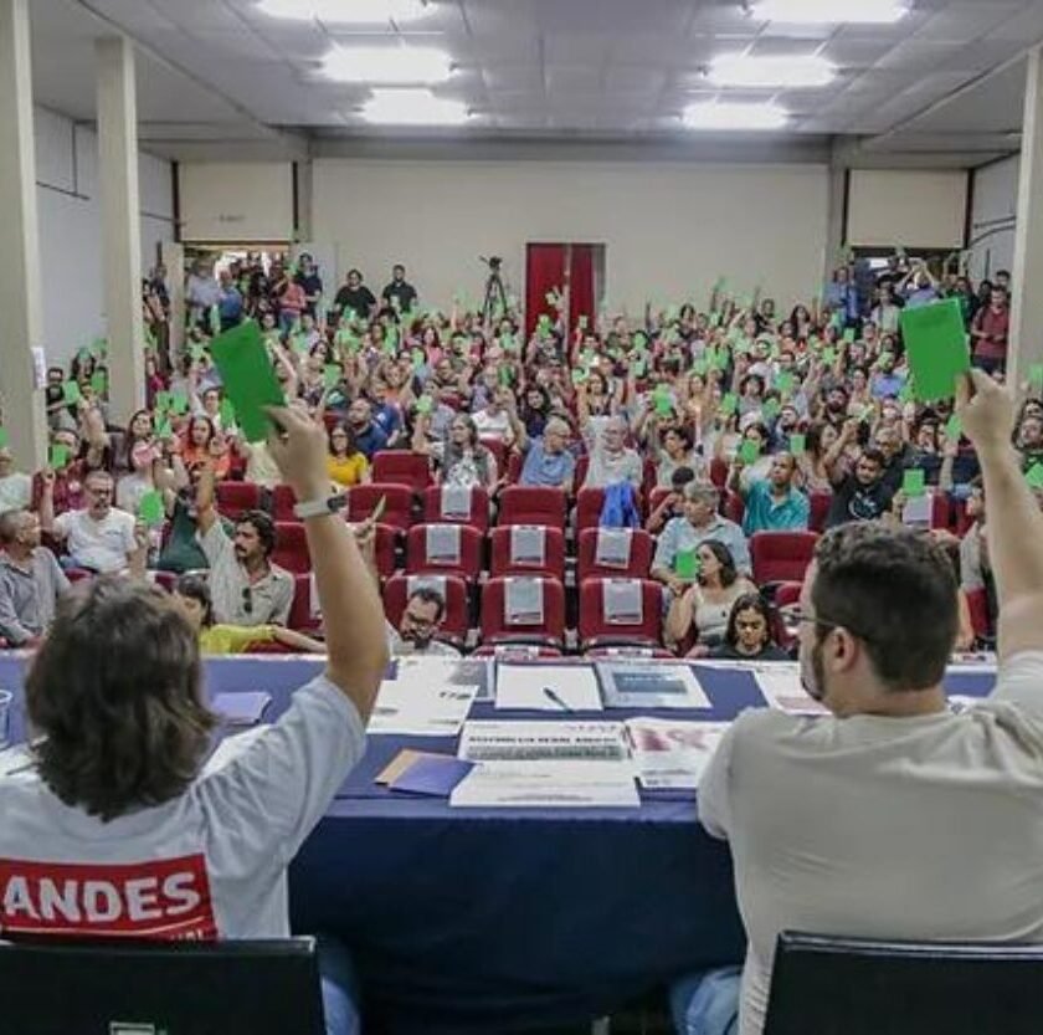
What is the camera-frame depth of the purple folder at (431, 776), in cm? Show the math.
Edges: (389, 789), (473, 766)
Real size across the view ≈ 14.9 cm
Size in pixels = √((473 − 389)² + (789 − 766)²) = 87 px
Focal length ≈ 1240 px
Distance from the camera = focal length × real size / size in pixels = 1240 × 14.9 / 87 = 212.4 cm
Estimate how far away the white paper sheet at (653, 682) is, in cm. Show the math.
Edges: (600, 687), (702, 687)
Real size across the view ≈ 21.8 cm
Size in pixels = 702 − 600 = 102 px
Distance from the camera = focal length × real size / size in pixels = 1240 × 21.8 / 102 = 265.0 cm
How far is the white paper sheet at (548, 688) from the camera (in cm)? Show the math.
Edges: (495, 686), (599, 689)
Real size across the view ≈ 22.0 cm
Size in pixels = √((599 − 495)² + (689 − 686)²) = 104 px
Distance from the camera = focal length × real size / size in pixels = 1240 × 22.0 / 104 = 262.3 cm
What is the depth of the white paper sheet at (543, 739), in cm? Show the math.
Edges: (459, 741), (628, 741)
Real size across the view ≈ 31.0 cm
Size in pixels = 628 − 459 = 169 px
Distance from the camera = focal length × real size / size in pixels = 1240 × 31.0 / 169 = 227.5 cm
